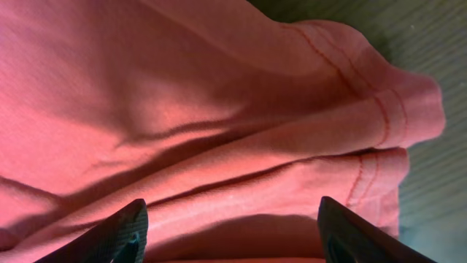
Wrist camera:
Along the tool's pointing axis, how far past the tip is the cloth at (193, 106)? Measure in cm. No need to be exact.
Estimated 3 cm.
In image terms, is the cloth left of the end effector?
Yep
